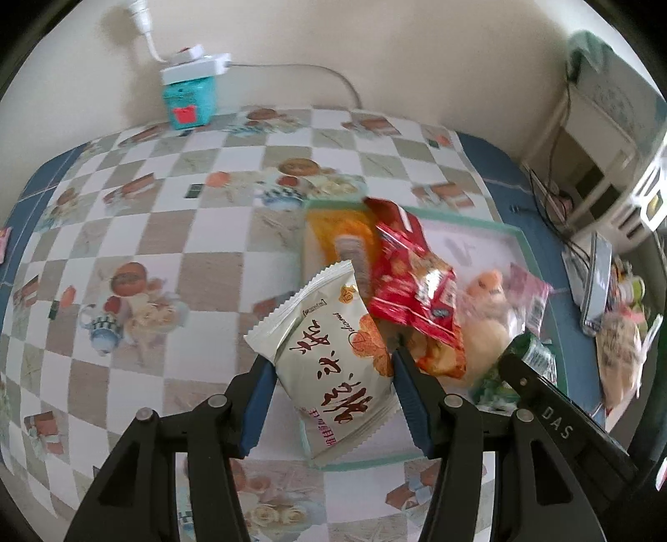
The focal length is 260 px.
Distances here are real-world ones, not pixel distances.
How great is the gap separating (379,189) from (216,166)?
0.216m

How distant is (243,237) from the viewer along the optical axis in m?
0.244

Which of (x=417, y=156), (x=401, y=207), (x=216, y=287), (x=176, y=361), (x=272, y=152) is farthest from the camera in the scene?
(x=417, y=156)

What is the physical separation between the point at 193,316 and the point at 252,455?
0.419ft

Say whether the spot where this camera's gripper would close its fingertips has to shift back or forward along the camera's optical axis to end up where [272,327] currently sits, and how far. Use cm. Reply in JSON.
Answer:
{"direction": "back", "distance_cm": 2.1}

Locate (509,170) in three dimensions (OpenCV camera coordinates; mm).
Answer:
(380, -248, 411)

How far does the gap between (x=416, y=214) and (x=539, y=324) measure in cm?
18.0

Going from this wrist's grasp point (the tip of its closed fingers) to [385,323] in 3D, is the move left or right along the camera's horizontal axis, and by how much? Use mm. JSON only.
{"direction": "right", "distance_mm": 43}

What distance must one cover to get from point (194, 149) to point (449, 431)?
0.422 m

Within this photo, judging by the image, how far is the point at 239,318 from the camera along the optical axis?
0.208m

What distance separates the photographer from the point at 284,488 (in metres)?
0.150

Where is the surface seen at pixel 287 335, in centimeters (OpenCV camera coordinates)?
(-1.9, 2.1, 10.8)

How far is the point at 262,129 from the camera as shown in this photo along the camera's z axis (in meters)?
0.339

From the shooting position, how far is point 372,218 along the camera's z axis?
0.234 m

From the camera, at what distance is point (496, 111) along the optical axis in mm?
381

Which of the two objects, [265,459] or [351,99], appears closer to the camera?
[265,459]

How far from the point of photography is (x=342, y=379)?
10.1 centimetres

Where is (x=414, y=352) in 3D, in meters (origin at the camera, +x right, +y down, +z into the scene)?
(0.061, 0.049, 0.179)

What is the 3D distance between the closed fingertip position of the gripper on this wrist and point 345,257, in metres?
0.087

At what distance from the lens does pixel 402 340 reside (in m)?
0.196

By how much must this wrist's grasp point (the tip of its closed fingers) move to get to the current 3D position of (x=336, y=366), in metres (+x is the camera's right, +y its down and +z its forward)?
(0.002, -0.002, -0.028)

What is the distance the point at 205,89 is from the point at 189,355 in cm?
39.3

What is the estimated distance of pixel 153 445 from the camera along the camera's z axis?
4.8 centimetres

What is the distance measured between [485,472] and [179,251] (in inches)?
14.95

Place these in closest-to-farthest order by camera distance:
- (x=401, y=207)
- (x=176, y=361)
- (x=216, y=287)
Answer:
(x=176, y=361) → (x=216, y=287) → (x=401, y=207)

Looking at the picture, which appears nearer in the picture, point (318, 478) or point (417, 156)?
point (318, 478)
